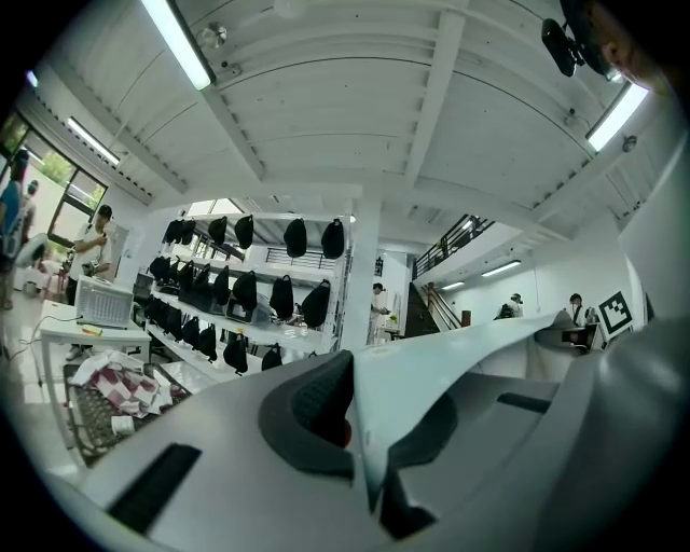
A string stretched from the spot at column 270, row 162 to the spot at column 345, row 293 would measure 1.88 m.
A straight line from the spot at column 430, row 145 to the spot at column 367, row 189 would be 0.80 m long.
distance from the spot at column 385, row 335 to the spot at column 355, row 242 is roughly 2.18 m
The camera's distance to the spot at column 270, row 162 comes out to 1.72 m.
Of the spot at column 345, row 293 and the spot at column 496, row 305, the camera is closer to the spot at column 345, row 293.
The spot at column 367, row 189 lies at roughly 1.68 m from the camera.
